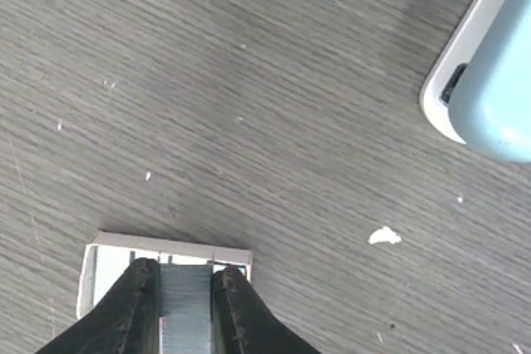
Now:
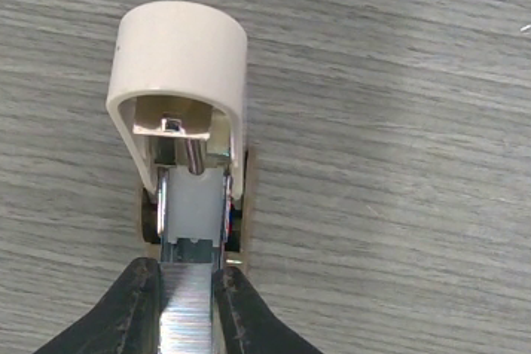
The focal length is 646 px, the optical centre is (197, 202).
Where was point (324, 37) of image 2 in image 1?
out of view
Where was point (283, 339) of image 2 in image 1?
on the gripper
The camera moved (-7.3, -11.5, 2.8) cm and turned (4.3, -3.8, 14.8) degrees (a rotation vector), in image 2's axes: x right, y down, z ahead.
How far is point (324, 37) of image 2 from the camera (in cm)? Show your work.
Match in image 1: out of view, so can't triangulate
Depth ≈ 16.0 cm
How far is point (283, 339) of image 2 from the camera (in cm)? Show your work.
Match in image 1: it moves with the camera, so can't triangulate
Depth ≈ 9.8 cm
